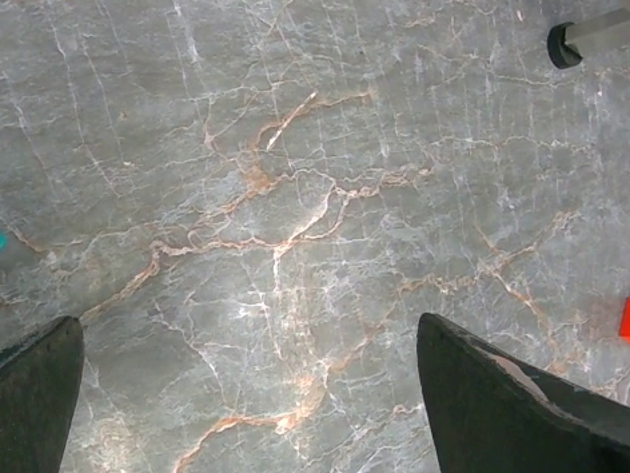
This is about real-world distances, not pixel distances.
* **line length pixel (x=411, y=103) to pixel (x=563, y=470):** 20.0 cm.
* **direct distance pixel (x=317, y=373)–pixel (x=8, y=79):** 14.9 cm.
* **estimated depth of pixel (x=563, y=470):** 8.2 cm.
